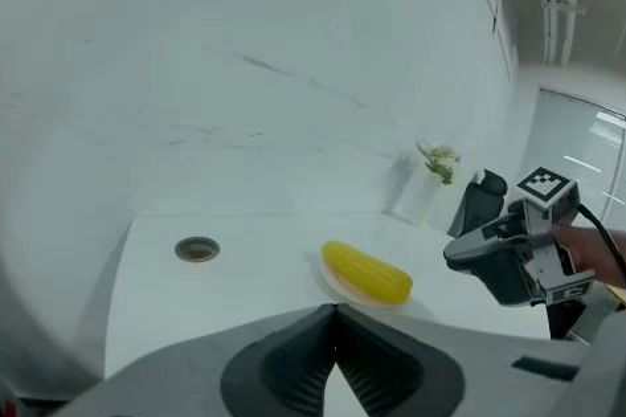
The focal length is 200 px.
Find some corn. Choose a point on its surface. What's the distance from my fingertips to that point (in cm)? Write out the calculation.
Where the fingertips would meet: pixel (344, 301), depth: about 11.0 cm
Corn: pixel (383, 281), depth: about 27.4 cm
Forward = object depth - fingertip depth = 27.4 - 11.0 = 16.4 cm
Right of the fingertips: about 6.7 cm
Down from the fingertips: about 5.0 cm
Total distance = sqrt(forward^2 + right^2 + down^2) = sqrt(16.4^2 + 6.7^2 + 5.0^2) = 18.4 cm
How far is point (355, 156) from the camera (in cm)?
57.2
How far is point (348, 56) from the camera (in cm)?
42.0
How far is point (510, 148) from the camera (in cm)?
182.2
